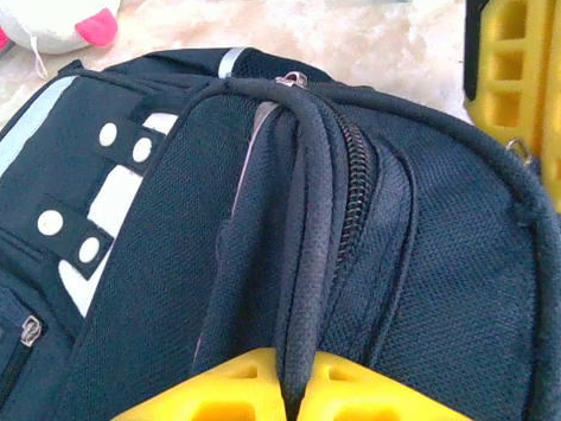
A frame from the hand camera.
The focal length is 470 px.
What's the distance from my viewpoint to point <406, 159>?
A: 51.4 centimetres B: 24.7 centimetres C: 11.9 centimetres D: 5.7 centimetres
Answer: C
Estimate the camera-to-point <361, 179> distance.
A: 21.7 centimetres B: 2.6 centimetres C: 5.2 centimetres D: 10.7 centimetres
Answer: D
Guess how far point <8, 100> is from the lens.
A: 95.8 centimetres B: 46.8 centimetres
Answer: B
